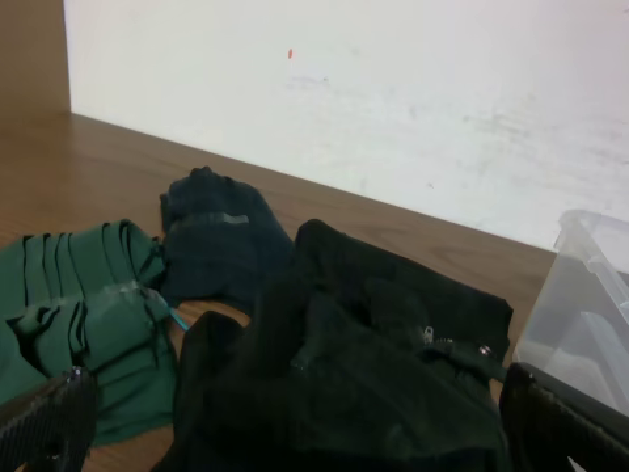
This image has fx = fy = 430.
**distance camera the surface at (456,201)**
613 mm

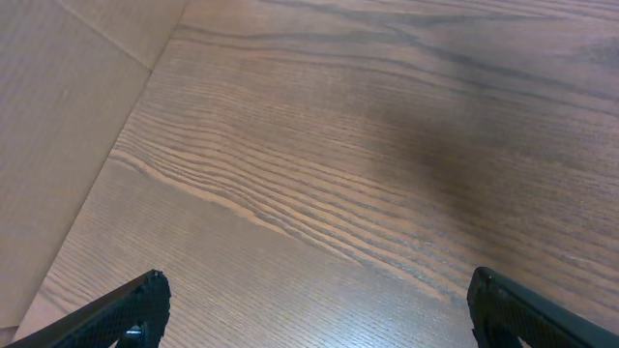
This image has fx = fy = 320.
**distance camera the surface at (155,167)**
403 mm

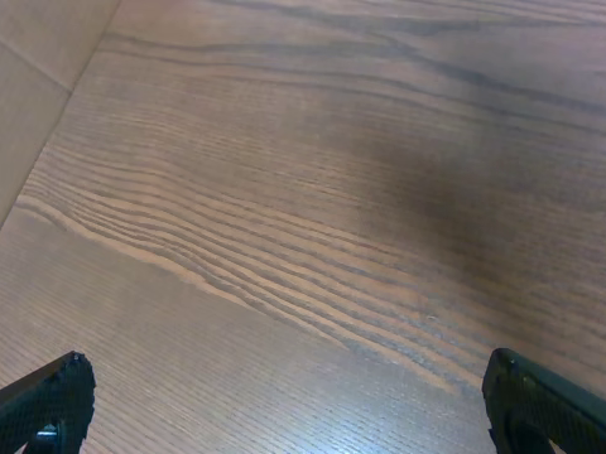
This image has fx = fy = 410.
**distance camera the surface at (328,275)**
311 mm

